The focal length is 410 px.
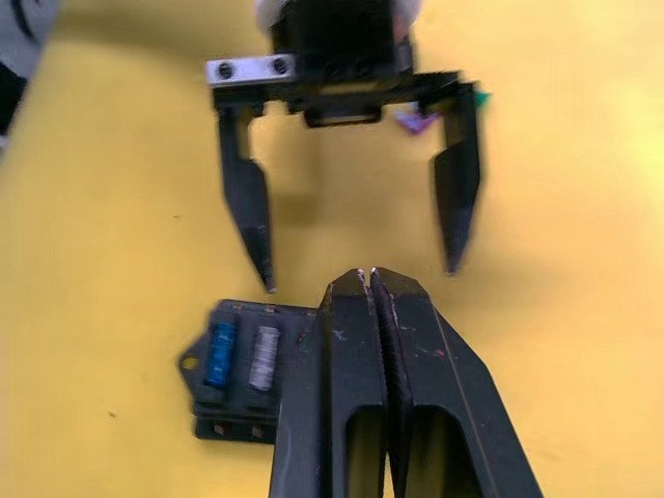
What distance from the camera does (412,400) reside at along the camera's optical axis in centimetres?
5.8

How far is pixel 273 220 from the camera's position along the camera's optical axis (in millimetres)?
186

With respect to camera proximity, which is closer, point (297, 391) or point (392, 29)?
point (297, 391)

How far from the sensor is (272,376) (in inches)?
5.24

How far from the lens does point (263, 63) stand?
14.5 cm

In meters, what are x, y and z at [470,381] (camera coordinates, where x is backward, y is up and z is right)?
(-0.063, -0.022, 0.022)

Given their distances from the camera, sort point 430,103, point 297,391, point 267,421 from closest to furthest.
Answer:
point 297,391
point 267,421
point 430,103

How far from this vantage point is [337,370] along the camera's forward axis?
61mm

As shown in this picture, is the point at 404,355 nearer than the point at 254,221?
Yes

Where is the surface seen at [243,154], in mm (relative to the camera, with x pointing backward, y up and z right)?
(-154, 34, -34)

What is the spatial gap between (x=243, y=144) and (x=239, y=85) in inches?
0.84

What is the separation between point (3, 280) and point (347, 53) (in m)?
0.163

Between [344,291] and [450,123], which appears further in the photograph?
[450,123]

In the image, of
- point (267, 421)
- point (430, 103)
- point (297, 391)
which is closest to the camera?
point (297, 391)

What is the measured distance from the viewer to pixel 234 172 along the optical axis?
149mm

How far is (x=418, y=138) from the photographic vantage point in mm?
214

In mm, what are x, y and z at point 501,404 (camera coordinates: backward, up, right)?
(-62, -25, 26)

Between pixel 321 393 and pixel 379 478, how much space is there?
0.016 m

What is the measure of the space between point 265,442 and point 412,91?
0.144 metres

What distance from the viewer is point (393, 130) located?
0.704ft

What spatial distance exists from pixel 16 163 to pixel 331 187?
147 mm

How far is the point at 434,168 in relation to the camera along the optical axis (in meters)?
0.176

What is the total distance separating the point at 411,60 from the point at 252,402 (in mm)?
130
